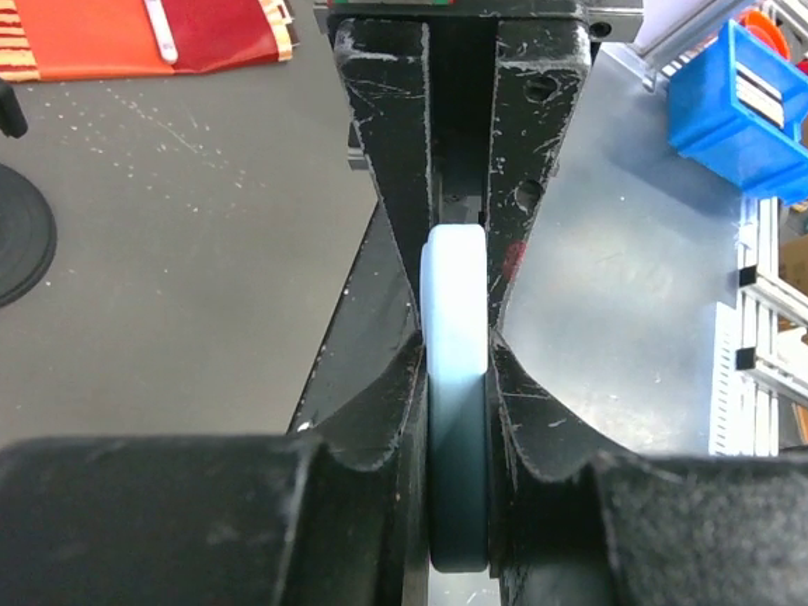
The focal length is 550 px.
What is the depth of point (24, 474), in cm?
3.3
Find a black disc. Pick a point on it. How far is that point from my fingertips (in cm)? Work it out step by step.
Where the fingertips would meet: at (458, 343), depth: about 14.9 cm
Black disc: at (28, 236), depth: about 36.3 cm
Forward = object depth - fingertip depth = 36.3 - 14.9 = 21.4 cm
Right of the fingertips: about -28.7 cm
Down from the fingertips: about -4.4 cm
Straight-line distance = sqrt(forward^2 + right^2 + down^2) = sqrt(21.4^2 + (-28.7)^2 + (-4.4)^2) = 36.1 cm
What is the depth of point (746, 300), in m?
0.753
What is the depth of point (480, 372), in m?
0.108
